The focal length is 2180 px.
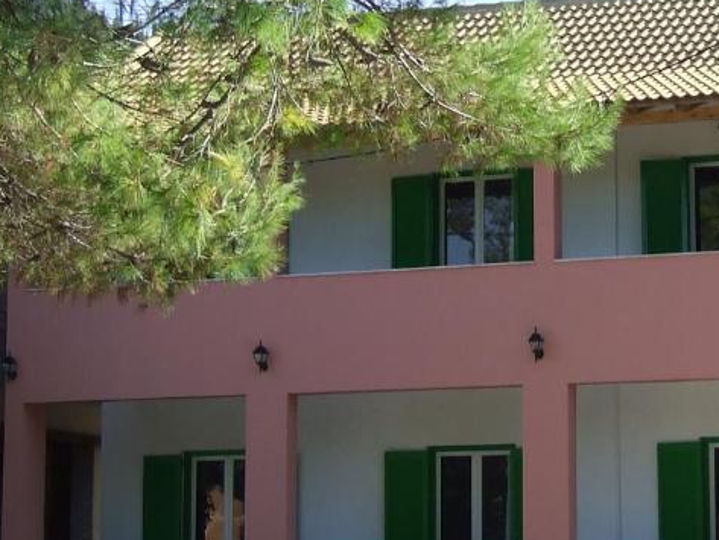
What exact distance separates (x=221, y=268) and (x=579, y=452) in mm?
10188

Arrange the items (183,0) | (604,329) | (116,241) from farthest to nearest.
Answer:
(604,329) → (116,241) → (183,0)

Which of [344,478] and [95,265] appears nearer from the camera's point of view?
[95,265]

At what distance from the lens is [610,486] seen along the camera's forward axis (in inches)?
921

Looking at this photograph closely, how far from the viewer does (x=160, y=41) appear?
1279 cm

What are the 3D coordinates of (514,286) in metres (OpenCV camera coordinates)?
(1.58, 0.17, 22.32)

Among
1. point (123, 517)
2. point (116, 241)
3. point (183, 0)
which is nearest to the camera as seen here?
point (183, 0)

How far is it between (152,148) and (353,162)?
36.2ft

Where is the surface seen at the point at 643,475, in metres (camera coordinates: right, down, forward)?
(3.03, 2.19, 23.23)

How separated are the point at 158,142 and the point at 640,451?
10.9m

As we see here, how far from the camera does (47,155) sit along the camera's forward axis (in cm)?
1413

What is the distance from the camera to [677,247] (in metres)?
22.7

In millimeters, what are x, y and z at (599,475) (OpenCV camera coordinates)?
(2579, 2207, 23463)

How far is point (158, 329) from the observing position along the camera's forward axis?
2409cm

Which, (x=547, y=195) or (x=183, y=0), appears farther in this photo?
(x=547, y=195)

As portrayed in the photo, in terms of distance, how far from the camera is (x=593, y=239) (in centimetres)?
2339

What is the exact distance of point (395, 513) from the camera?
2399 cm

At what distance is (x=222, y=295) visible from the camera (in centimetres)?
2374

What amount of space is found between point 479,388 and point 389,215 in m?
2.40

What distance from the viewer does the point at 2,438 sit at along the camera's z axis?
28.8m

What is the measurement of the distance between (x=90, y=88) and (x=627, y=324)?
924 centimetres

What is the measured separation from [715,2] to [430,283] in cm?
489

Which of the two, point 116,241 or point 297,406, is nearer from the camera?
point 116,241
